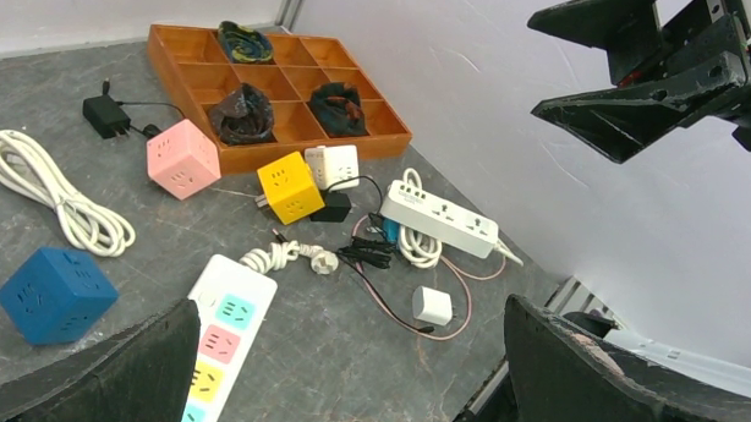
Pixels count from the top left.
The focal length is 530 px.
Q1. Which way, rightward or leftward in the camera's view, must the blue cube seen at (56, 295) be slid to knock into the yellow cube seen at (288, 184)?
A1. rightward

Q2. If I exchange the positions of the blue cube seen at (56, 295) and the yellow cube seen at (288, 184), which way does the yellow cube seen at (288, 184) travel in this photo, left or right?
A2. left

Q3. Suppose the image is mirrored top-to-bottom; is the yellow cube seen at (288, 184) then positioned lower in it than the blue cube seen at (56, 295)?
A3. yes

